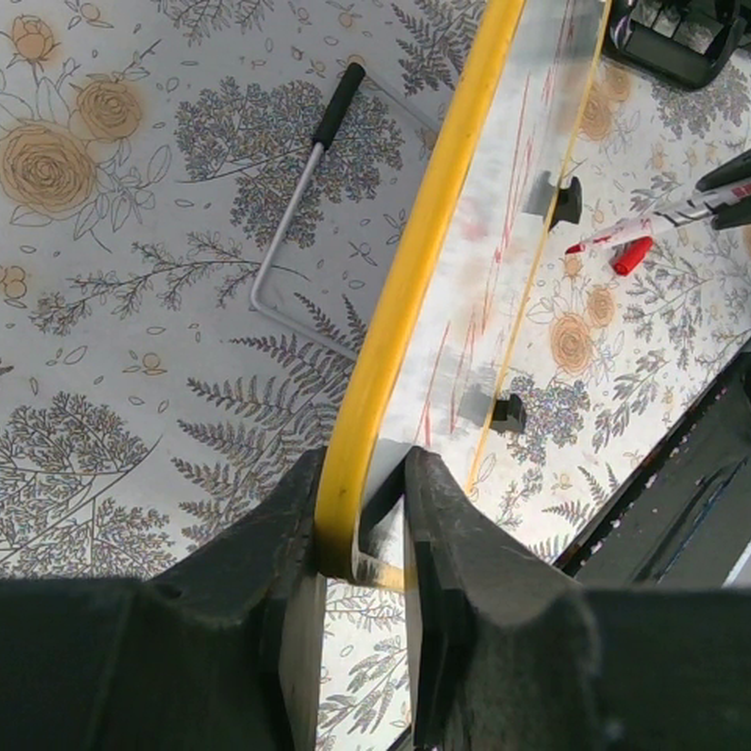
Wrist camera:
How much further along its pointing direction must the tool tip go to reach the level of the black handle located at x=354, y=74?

about 0.283 m

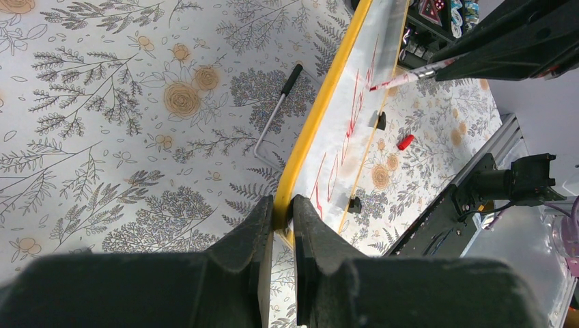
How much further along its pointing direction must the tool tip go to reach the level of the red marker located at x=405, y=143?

about 0.284 m

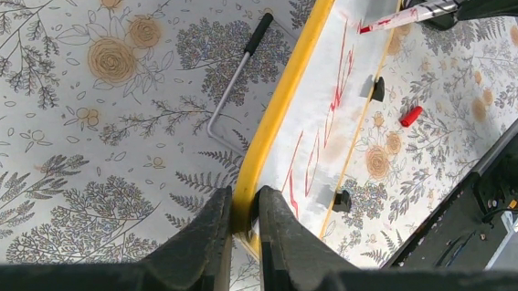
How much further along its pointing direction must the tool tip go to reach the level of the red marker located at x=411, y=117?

about 0.285 m

